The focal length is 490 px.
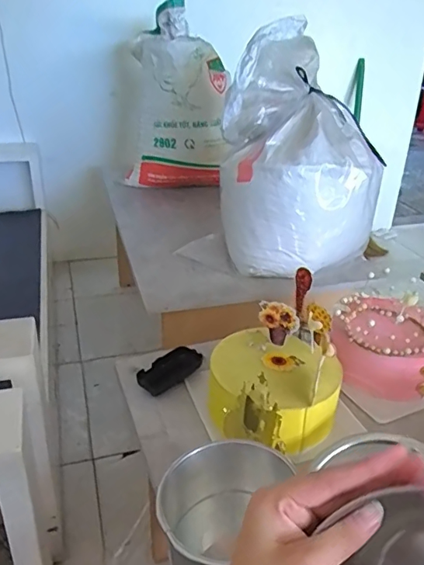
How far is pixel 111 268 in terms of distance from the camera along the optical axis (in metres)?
1.985

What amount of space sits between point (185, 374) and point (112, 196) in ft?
2.927

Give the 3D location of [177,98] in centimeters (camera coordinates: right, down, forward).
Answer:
(-10.4, -55.3, 147.5)

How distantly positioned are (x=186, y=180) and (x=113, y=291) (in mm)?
612

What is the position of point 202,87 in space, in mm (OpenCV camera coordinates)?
(-29, -573, 1438)

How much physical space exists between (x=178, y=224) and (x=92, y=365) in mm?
527

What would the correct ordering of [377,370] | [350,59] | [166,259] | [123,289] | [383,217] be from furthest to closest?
[383,217], [350,59], [123,289], [166,259], [377,370]

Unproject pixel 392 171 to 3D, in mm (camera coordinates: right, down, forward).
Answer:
(894, -552, 2442)

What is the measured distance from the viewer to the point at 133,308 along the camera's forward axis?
1989 mm

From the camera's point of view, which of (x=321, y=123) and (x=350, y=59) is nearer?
(x=321, y=123)

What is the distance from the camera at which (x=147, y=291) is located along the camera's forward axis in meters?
1.046

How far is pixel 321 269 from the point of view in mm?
1133

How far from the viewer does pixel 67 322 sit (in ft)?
5.645

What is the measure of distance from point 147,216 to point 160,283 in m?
0.388

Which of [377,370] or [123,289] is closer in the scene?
[377,370]

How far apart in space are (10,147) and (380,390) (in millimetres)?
1598

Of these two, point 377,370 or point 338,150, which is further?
point 338,150

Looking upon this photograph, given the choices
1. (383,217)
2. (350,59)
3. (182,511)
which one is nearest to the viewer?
(182,511)

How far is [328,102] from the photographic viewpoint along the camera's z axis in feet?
3.626

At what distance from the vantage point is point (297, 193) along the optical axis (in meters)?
1.003

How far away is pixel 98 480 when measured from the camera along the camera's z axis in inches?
46.77

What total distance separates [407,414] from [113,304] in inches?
56.90

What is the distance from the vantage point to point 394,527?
0.302 metres
